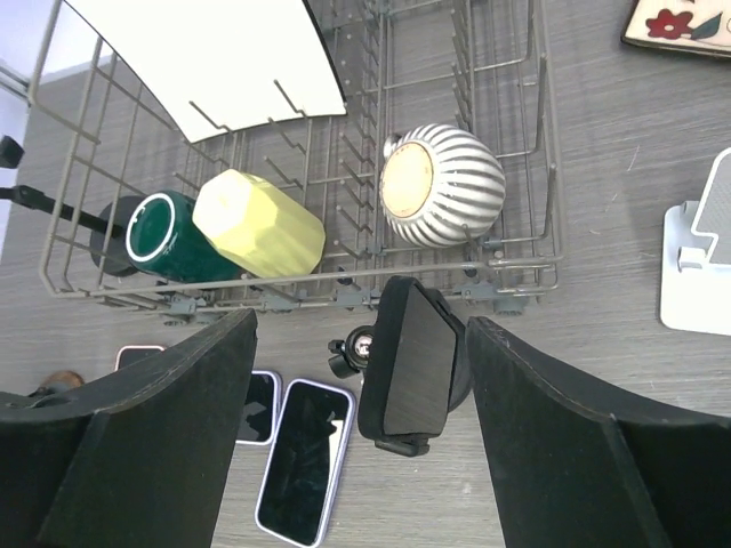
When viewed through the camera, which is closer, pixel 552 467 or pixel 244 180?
pixel 552 467

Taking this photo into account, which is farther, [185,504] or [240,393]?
[240,393]

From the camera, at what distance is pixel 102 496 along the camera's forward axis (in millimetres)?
67

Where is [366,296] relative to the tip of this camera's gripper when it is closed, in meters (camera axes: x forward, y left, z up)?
(0.233, -0.002, -0.001)

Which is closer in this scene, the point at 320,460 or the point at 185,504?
the point at 185,504

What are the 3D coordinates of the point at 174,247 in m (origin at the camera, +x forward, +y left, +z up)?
(0.409, 0.177, 0.024)

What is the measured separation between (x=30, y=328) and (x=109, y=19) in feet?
1.439

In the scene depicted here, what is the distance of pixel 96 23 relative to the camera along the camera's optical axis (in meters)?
0.421

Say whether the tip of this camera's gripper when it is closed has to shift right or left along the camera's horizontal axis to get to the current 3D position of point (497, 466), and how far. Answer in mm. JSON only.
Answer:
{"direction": "right", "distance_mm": 37}

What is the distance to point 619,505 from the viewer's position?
62 mm

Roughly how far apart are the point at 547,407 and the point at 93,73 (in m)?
0.563

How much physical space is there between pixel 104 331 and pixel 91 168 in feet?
0.721

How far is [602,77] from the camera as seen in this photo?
0.446 metres

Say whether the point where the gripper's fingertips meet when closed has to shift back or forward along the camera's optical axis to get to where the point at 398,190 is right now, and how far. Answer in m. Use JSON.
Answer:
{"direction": "forward", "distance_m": 0.208}

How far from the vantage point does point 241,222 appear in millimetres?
363

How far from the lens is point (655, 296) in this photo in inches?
15.19

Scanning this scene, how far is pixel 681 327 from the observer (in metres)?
0.369

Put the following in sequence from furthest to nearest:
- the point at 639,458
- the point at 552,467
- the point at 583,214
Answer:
the point at 583,214, the point at 552,467, the point at 639,458

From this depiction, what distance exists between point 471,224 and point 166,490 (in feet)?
0.973

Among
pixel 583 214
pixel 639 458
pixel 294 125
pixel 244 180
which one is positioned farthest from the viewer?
pixel 294 125

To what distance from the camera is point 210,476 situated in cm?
11.0

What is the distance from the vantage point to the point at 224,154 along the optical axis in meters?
0.576

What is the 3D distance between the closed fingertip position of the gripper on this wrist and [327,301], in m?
0.247

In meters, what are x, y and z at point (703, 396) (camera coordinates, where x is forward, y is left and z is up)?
(0.358, -0.272, -0.100)

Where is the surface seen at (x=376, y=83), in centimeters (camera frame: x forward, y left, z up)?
(52.5, -1.1, 22.3)

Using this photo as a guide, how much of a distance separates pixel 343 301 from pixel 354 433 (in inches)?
5.67

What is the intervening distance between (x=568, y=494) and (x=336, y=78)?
454 millimetres
